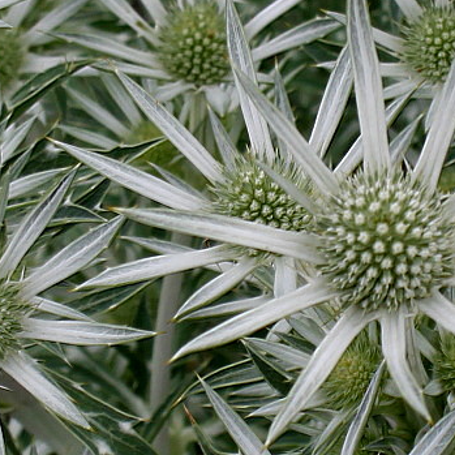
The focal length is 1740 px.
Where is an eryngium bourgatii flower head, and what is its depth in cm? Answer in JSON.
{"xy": [356, 219], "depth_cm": 21.1}
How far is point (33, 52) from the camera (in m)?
0.27
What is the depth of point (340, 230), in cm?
21.1
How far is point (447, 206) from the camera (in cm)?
21.1
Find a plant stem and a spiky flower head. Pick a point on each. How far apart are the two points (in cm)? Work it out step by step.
Plant stem: pixel (163, 339), depth ≈ 26.1 cm
Spiky flower head: pixel (386, 241), depth ≈ 20.9 cm
Offset across the image ≈ 3.0 cm
Depth offset = 26.1 − 20.9 = 5.2 cm
Total distance = √(offset across the image² + depth offset²) = √(3.0² + 5.2²) = 6.0 cm
